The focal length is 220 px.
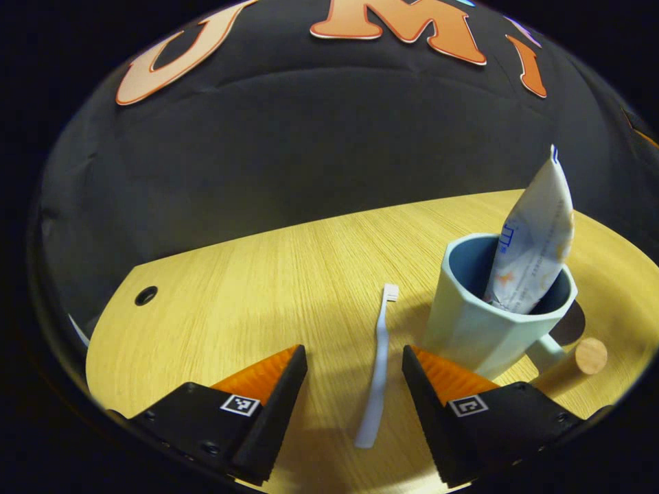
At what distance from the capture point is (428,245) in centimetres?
32.5

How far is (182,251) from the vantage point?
42.0 cm

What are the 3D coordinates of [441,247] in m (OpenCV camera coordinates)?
(0.177, 0.000, 0.316)

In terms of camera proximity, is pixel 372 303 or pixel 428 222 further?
pixel 428 222

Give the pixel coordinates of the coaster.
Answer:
[575,322]

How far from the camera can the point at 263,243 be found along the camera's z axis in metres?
0.398

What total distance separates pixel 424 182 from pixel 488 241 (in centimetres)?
36.0

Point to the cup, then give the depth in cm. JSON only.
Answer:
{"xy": [492, 322], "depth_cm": 7.1}

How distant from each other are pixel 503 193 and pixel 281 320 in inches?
25.82

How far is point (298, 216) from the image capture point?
433 mm

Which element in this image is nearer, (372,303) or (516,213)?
(516,213)

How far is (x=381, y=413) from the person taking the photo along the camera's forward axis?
0.119 meters

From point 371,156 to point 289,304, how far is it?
1.047 ft

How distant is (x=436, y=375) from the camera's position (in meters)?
0.091

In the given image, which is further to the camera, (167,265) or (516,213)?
(167,265)

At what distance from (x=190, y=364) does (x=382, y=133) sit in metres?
0.489

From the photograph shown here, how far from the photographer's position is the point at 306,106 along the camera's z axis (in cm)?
29.1

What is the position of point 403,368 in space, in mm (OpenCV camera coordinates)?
(53, 104, 135)

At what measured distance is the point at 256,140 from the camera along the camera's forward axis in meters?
0.315
